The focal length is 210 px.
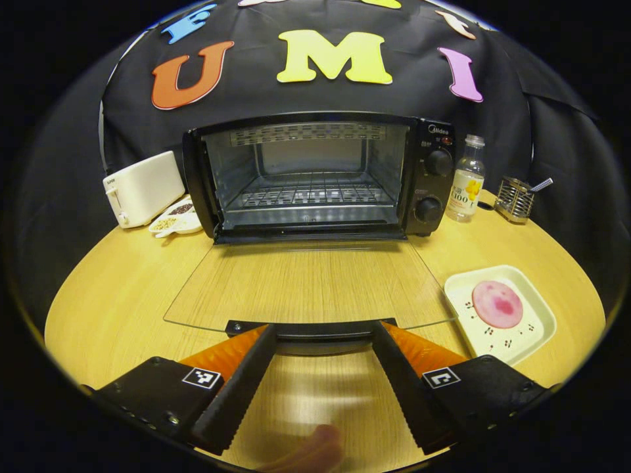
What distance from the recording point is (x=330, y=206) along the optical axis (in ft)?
0.969

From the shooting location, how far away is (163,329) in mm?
159

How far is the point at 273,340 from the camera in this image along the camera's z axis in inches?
5.12

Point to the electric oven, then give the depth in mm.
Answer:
(320, 174), 404 mm

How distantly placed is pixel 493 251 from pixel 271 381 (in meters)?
0.342

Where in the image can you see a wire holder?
(514, 199)

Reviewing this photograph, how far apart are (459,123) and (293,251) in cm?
69.0

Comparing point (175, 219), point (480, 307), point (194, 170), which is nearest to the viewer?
point (480, 307)

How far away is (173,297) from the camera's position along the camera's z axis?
20.1 cm

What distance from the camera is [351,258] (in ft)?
0.823

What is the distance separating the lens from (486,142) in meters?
0.487

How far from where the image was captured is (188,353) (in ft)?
0.454

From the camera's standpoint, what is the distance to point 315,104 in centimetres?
46.2

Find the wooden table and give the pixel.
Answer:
(105, 295)

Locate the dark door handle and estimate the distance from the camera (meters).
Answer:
(311,328), 0.142 meters

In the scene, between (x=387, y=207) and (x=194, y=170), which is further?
(x=387, y=207)

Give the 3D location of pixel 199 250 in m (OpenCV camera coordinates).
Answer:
(-0.176, 0.023, 0.284)

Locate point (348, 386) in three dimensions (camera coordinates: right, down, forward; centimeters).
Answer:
(2.3, 12.7, 11.7)

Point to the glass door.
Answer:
(309, 286)

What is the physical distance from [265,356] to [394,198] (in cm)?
25.4

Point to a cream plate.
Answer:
(536,328)

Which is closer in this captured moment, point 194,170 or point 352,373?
point 352,373

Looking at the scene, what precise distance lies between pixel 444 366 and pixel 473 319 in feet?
0.405
